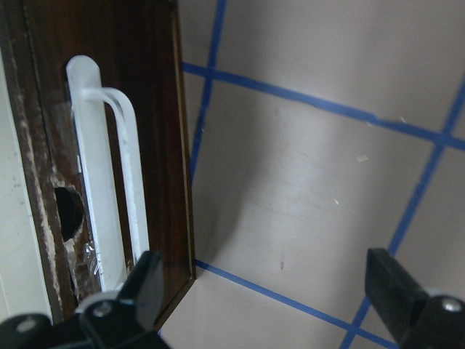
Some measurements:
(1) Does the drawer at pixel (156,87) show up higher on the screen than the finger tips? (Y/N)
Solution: Y
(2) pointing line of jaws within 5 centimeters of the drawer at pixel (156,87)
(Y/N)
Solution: N
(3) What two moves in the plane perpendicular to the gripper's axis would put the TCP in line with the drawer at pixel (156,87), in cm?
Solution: 9.4 centimeters left; 8.4 centimeters up
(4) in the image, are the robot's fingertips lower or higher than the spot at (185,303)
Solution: higher
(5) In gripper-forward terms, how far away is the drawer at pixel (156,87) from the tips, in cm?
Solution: 18.5 centimeters
